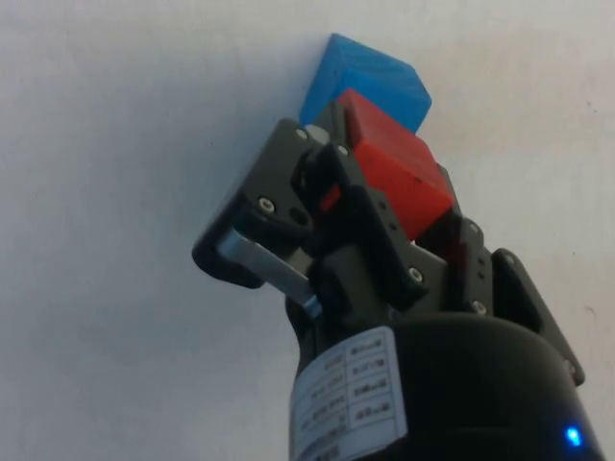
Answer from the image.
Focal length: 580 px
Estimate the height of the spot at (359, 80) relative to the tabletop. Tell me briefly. Its height is 5.3 centimetres.
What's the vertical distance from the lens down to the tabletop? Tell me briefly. The camera is at 31.9 centimetres.
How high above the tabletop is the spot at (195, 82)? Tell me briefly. Its height is 0.0 centimetres.
